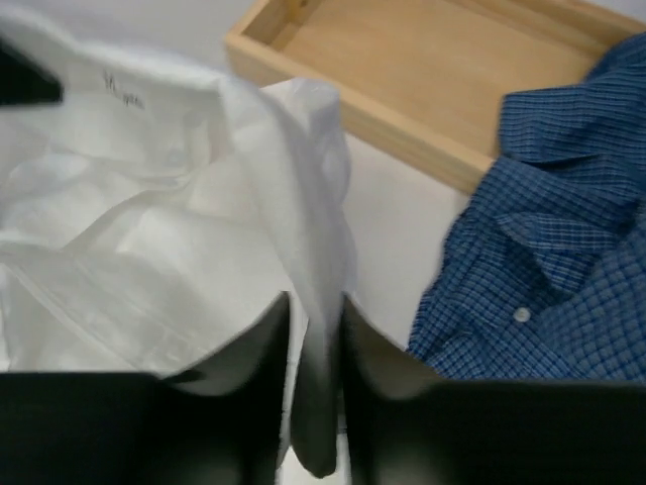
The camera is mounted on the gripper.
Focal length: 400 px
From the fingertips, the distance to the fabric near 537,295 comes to 27.7 centimeters.
